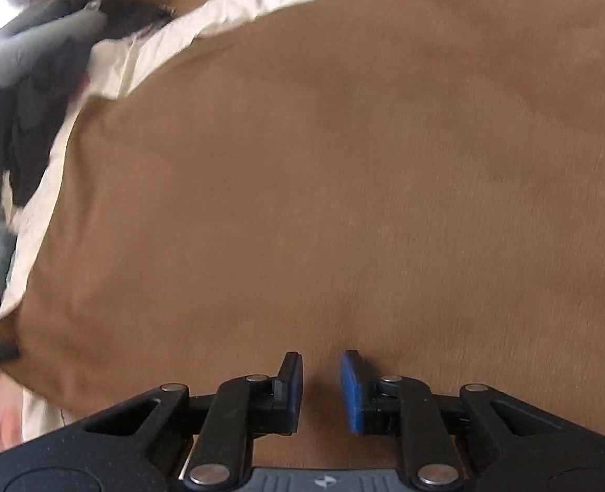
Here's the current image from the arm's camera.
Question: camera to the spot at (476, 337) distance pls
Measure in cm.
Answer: 12.4 cm

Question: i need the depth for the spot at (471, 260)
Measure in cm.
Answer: 13.6 cm

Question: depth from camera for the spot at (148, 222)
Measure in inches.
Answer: 10.8 in

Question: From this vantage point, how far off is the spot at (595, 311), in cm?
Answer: 10.3 cm

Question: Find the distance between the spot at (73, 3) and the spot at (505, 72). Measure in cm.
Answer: 85.3 cm

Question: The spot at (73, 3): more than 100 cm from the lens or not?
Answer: nope

